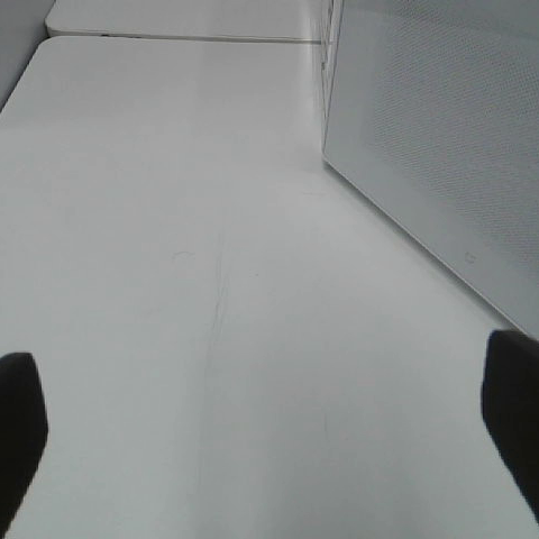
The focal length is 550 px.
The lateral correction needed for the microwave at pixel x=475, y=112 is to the right.
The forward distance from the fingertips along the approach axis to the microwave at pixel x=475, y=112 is 10.5 in.
